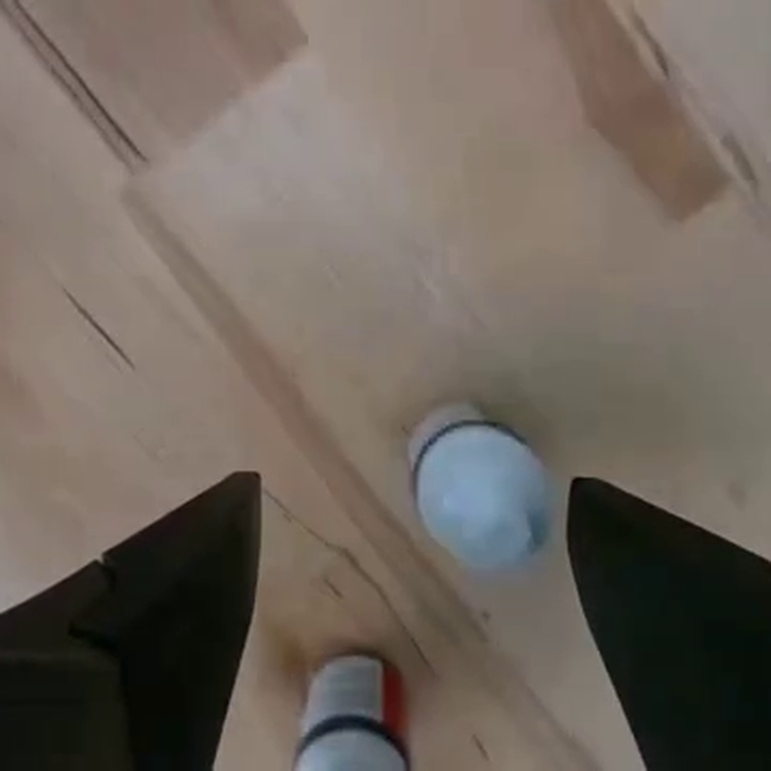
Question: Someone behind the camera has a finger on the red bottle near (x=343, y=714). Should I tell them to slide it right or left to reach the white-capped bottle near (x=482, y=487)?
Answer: Right.

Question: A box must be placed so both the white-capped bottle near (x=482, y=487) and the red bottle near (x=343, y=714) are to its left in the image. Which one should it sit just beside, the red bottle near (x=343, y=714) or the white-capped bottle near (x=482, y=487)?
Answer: The white-capped bottle.

